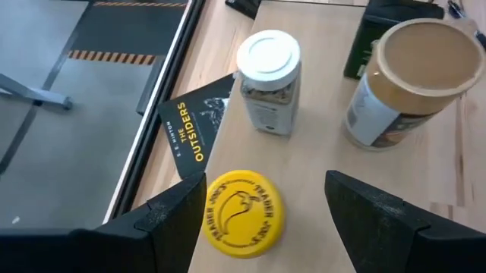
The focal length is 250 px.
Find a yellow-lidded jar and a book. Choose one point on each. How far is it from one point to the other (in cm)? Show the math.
Yellow-lidded jar: pixel (244, 212), depth ~ 13.6 cm
Book: pixel (199, 130), depth ~ 42.2 cm
Offset across the image ~ 9.6 cm
Depth offset = 42.2 - 13.6 = 28.6 cm
Straight-line distance = sqrt(offset across the image**2 + depth offset**2) = sqrt(9.6**2 + 28.6**2) = 30.2 cm
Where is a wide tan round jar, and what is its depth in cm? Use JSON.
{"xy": [411, 76], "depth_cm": 14.8}
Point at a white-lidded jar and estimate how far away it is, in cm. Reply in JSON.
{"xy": [269, 80], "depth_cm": 16.6}
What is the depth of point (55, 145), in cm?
147.9
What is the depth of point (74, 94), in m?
1.60
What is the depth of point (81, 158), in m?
1.42
